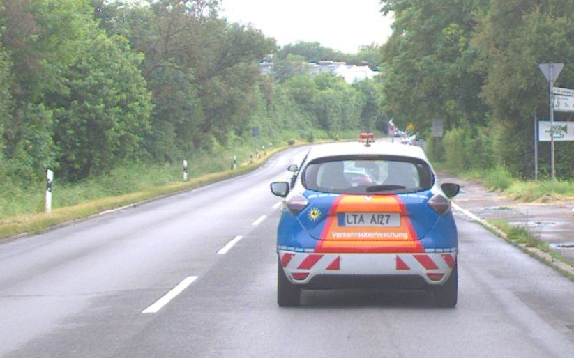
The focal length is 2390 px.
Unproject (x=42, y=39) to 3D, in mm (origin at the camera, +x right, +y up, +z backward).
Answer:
(-7043, 4009, -69489)

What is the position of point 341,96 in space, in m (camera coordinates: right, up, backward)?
(0.48, 0.73, -21.21)

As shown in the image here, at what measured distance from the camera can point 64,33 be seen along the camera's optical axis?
71.9m

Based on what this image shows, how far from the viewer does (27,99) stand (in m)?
61.3

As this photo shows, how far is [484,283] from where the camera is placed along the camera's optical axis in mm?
25524

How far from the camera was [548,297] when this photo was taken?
23.3 m

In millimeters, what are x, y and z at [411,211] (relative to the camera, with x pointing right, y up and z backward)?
(1113, -284, -21271)

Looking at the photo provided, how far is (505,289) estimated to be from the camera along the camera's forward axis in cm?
2460

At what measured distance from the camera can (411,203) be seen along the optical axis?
21.3 meters

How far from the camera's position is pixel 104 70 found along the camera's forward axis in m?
79.4

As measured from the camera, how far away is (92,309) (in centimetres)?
2219

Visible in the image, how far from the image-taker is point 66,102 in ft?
248
